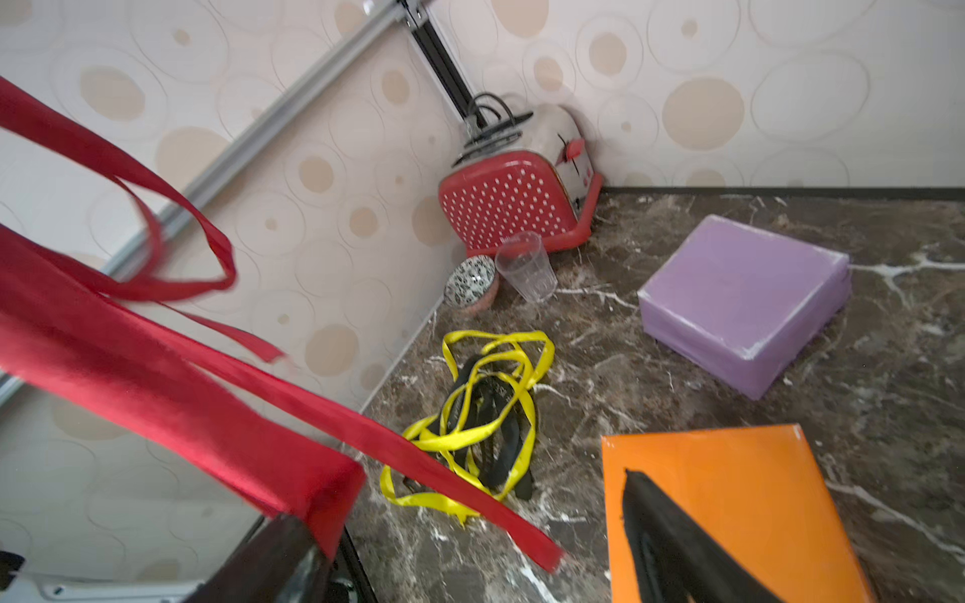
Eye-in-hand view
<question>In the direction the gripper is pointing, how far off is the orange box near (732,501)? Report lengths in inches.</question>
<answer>3.4 inches.</answer>
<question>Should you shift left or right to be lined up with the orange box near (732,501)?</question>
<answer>Right.</answer>
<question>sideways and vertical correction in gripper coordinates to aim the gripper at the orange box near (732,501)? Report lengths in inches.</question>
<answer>Right 6.7 inches; down 5.1 inches.</answer>
